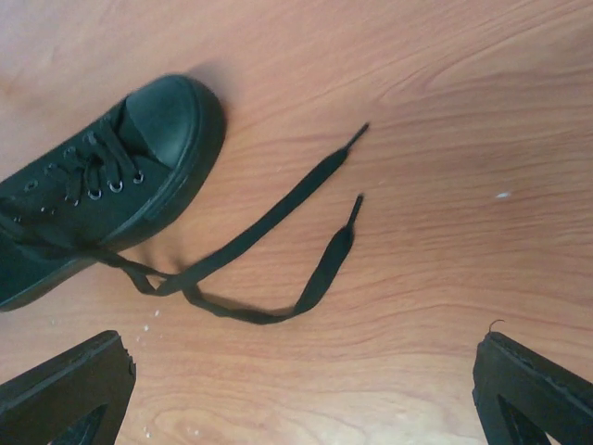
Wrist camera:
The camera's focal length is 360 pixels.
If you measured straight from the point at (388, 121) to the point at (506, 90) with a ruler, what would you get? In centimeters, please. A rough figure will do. 6 cm
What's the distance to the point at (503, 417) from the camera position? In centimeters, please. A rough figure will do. 8 cm
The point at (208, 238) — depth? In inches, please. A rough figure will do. 10 in
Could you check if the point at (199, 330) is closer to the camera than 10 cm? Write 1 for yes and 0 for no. 0
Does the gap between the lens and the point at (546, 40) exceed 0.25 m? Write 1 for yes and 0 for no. 0
